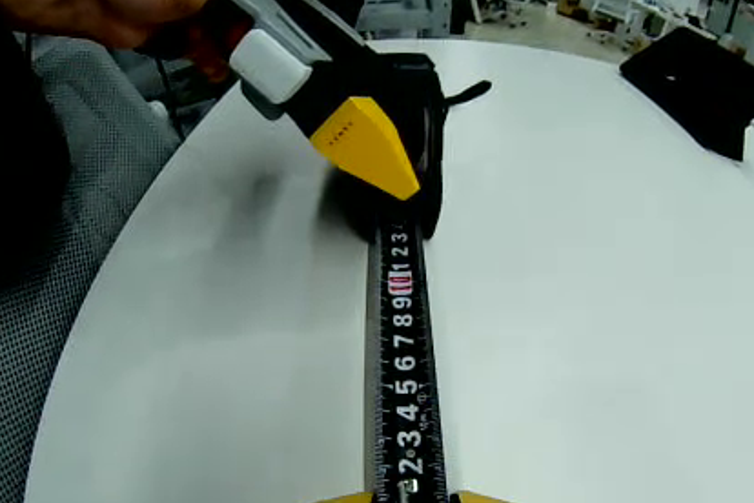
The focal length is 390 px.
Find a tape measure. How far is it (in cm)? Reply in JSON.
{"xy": [408, 482], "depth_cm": 11.1}
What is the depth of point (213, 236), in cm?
20.5
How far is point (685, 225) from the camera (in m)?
0.230
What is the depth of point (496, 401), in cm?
15.2
